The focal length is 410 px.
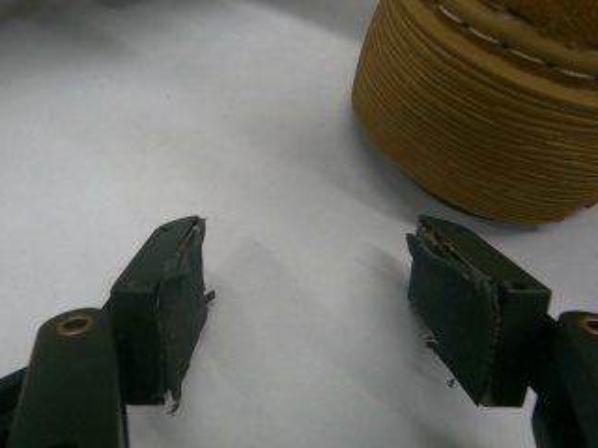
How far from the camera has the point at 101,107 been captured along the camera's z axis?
142 millimetres

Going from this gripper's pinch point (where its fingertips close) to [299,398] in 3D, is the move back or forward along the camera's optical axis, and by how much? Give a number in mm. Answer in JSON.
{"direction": "back", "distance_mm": 17}

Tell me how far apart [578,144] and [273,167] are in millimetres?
79

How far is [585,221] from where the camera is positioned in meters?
0.12

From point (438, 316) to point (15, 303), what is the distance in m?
0.10

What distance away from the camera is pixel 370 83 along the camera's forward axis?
0.386ft

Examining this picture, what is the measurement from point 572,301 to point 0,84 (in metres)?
0.20

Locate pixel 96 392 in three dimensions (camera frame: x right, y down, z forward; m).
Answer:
(-0.025, 0.021, 0.048)

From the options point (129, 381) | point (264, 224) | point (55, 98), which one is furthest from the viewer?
point (55, 98)

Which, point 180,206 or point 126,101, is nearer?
point 180,206

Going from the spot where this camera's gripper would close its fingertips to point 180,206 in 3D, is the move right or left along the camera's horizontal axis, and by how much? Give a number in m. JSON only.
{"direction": "left", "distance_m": 0.037}

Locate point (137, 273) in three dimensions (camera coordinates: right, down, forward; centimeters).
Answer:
(-2.7, 0.8, 6.6)

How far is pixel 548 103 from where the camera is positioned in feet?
0.29

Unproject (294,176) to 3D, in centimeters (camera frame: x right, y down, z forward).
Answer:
(-0.2, -1.5, 12.9)

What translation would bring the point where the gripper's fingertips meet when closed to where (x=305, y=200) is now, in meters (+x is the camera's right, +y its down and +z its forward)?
(0.001, -0.014, 0.011)

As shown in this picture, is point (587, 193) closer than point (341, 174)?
Yes

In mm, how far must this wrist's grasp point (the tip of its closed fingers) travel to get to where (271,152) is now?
38

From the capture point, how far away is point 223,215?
12.0 cm

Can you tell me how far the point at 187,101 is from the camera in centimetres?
14.4

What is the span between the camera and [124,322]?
6.1 cm

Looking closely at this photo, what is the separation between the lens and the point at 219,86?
149mm

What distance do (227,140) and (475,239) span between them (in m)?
0.09

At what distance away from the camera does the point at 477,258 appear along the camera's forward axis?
72mm

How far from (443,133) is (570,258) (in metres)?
0.05

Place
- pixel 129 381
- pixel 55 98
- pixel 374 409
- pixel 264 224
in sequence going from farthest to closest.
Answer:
pixel 55 98 → pixel 264 224 → pixel 374 409 → pixel 129 381

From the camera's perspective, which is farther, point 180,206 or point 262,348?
point 180,206

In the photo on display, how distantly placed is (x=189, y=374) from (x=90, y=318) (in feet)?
0.14
